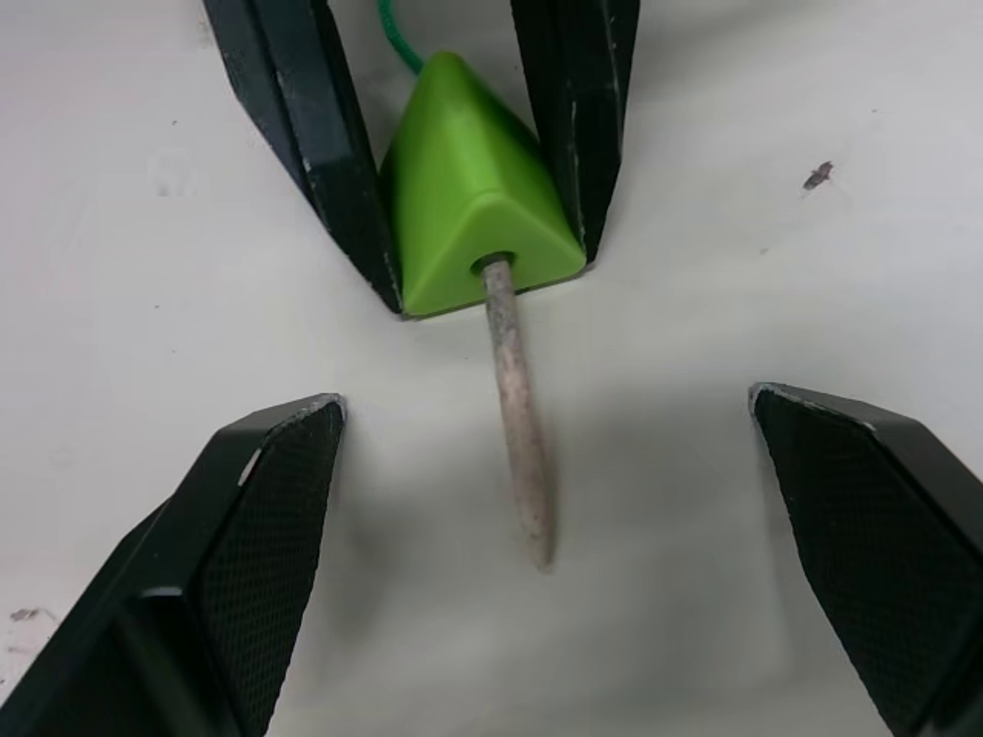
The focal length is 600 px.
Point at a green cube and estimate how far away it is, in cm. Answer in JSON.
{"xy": [469, 185], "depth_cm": 8.6}
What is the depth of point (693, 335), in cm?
10.5
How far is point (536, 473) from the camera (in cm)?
9.7
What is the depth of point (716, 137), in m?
0.114
